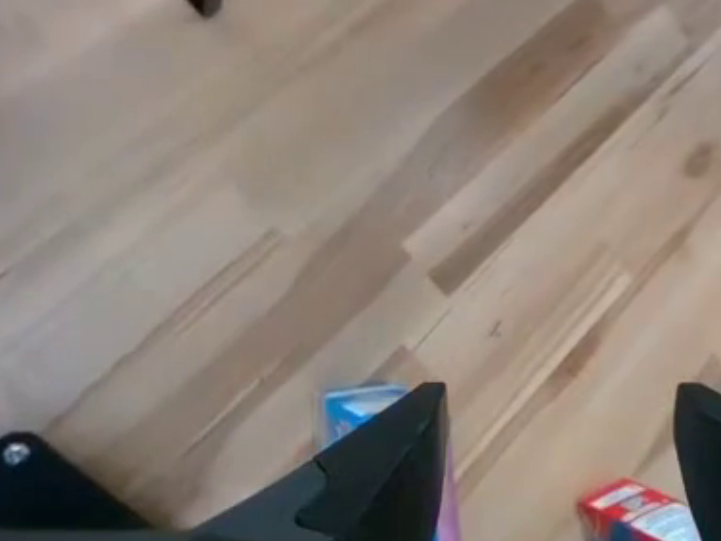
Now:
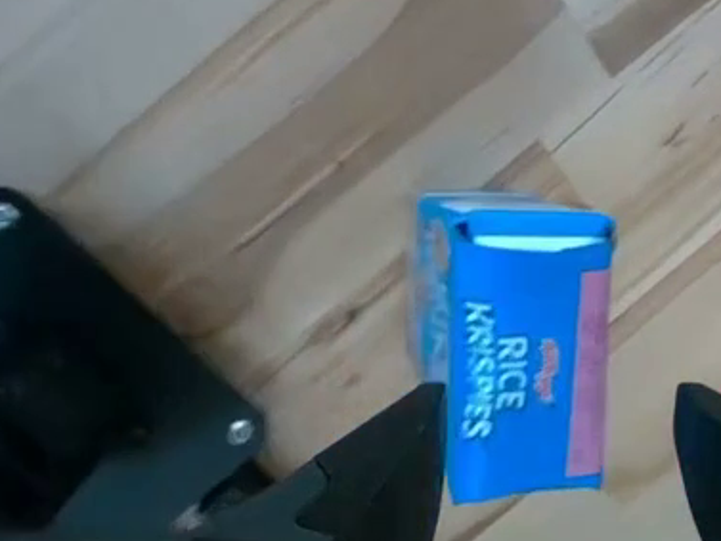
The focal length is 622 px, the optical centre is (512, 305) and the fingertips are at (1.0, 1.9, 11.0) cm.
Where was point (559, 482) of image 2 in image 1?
out of view
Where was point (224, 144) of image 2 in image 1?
[180, 375]
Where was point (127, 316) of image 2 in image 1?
[111, 511]
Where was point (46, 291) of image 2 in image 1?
[50, 502]
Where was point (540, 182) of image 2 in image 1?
[406, 374]
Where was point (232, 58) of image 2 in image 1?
[187, 315]
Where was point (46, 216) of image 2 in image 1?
[48, 446]
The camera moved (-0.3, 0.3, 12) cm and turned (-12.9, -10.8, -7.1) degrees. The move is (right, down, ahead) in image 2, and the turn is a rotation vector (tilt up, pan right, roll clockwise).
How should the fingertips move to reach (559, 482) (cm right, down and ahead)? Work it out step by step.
Match in image 1: out of view, so can't triangulate
Depth: about 15.7 cm
Right of the camera = (x - centre x) * depth / focal length = (559 - 512) * 15.7 / 622 = 1.2 cm
Down from the camera = (y - centre y) * depth / focal length = (482 - 305) * 15.7 / 622 = 4.5 cm
Offset = (right, down, depth) - fingertips = (1.2, 4.5, 15.7) - (1.0, 1.9, 11.0) = (0.2, 2.6, 4.7) cm
Would the fingertips close on that exact spot? no
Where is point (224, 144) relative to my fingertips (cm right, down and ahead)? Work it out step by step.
Match in image 1: (180, 375)
Lens distortion: small
Corrected for the turn = (180, 375) rotated by (12.9, 10.8, 7.1) degrees = (320, 202)
Disparity in x = 320 - 224 = 96 px
Pixels from centre = 320 - 512 = -192 px
Depth = (focal length * move right - pixels from centre * move ahead) / disparity = (622 * (-0.3) - (-192) * 12) / 96 = (-186.6 - (-2304)) / 96 = 2117.4 / 96 = 22.1 cm
Right of the camera: about -10.3 cm
Down from the camera: about -5.8 cm
Offset = (right, down, depth) - fingertips = (-10.3, -5.8, 22.1) - (1.0, 1.9, 11.0) = (-11.3, -7.7, 11.1) cm
Would the fingertips close on that exact spot? no
